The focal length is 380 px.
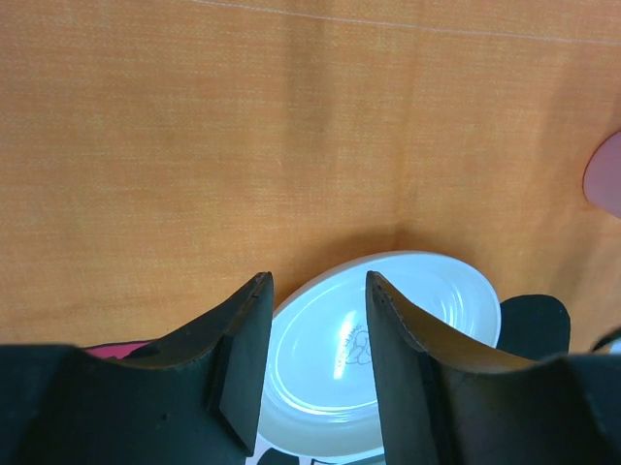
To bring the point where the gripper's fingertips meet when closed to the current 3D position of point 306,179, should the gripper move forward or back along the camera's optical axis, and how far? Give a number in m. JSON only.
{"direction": "forward", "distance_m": 0.065}

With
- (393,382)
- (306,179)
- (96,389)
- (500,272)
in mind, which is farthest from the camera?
(500,272)

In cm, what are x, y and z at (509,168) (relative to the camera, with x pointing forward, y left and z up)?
(25.0, -12.9, 4.3)

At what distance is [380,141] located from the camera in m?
0.22

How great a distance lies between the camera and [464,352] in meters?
0.07

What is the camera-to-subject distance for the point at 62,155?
0.18m

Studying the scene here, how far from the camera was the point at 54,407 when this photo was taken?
0.115 feet

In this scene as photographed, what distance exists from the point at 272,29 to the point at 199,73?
4.0 cm

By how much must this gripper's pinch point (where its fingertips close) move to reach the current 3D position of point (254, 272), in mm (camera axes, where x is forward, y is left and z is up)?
(83, 38, -5)

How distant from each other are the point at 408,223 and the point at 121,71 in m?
0.18

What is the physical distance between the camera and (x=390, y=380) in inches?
3.89

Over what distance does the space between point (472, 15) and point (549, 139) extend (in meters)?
0.10

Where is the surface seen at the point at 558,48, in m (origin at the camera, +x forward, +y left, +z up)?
(0.222, -0.144, 0.109)

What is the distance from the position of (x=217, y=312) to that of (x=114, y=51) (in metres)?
0.13

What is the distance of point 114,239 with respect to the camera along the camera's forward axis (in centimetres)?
20.2

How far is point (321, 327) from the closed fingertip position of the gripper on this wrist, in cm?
12.4

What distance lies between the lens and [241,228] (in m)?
0.22

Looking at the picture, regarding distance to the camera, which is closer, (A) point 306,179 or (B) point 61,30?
(B) point 61,30

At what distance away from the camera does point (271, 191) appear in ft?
0.70

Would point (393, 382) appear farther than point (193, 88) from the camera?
No

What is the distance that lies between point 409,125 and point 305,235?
0.291ft

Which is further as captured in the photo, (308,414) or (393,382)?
(308,414)

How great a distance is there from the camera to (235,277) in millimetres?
230

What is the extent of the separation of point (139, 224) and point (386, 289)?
143 millimetres

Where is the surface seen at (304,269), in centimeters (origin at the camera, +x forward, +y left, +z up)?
(24.1, 0.7, -2.3)

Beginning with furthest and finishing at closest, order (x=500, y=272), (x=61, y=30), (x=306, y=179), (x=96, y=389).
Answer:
(x=500, y=272) → (x=306, y=179) → (x=61, y=30) → (x=96, y=389)

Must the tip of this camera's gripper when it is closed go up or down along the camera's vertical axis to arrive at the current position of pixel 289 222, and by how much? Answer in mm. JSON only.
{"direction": "up", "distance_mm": 26}
